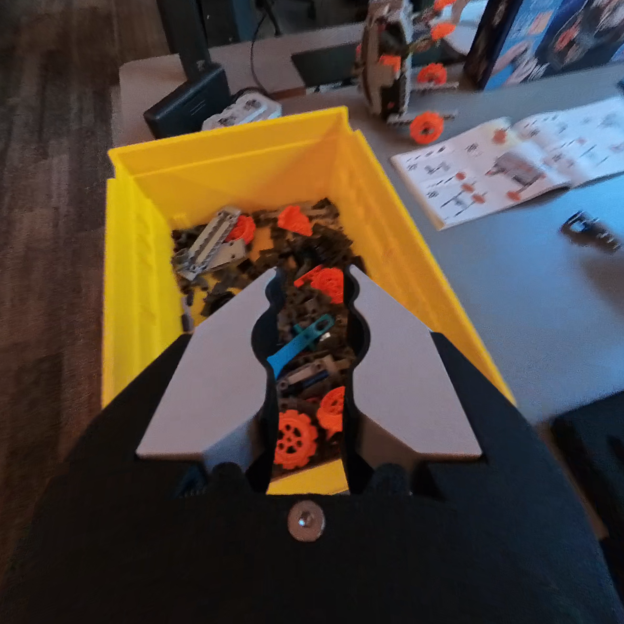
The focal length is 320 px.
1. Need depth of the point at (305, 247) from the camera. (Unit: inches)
Around 13.0 in.
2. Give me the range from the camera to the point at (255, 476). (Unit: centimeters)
Somewhere near 22.0 cm.
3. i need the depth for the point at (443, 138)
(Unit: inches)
About 16.4 in from the camera.
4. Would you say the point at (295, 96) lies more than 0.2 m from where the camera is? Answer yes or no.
Yes
